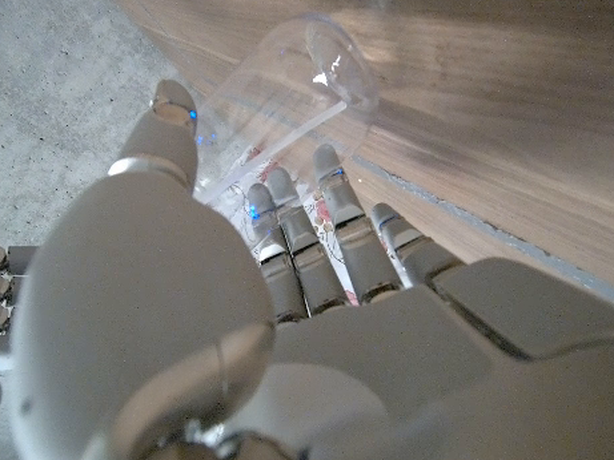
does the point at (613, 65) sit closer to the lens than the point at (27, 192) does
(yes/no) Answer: Yes.
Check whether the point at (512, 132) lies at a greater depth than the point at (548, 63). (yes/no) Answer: Yes.
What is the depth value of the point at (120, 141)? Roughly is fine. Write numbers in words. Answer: Six hundred seventy-six millimetres.
